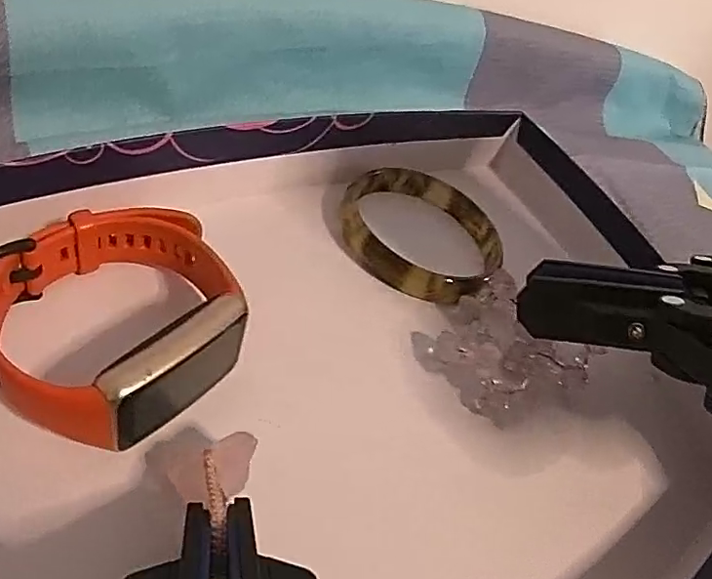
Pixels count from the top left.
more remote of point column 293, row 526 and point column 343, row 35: point column 343, row 35
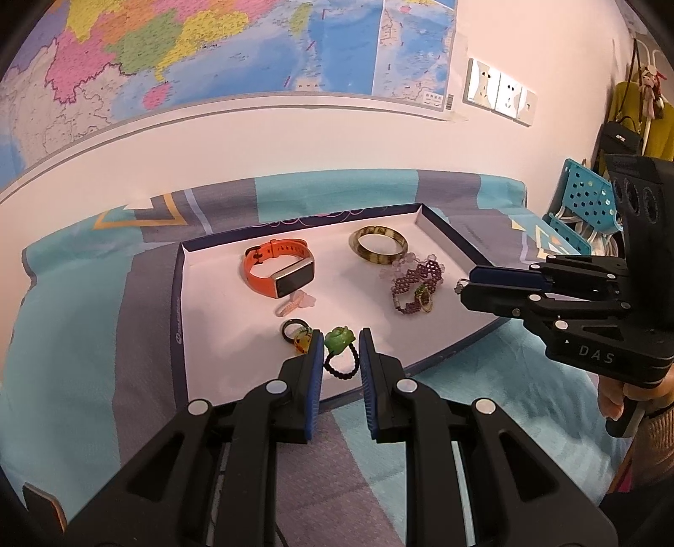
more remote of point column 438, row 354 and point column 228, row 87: point column 228, row 87
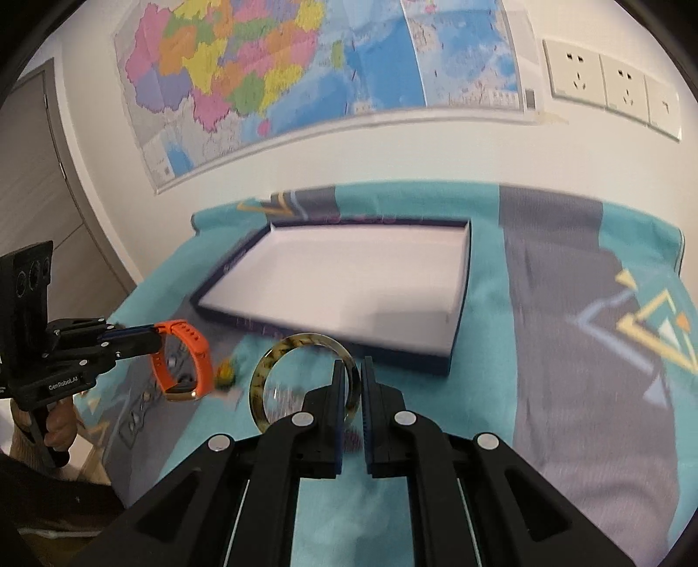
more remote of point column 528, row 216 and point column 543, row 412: point column 528, row 216
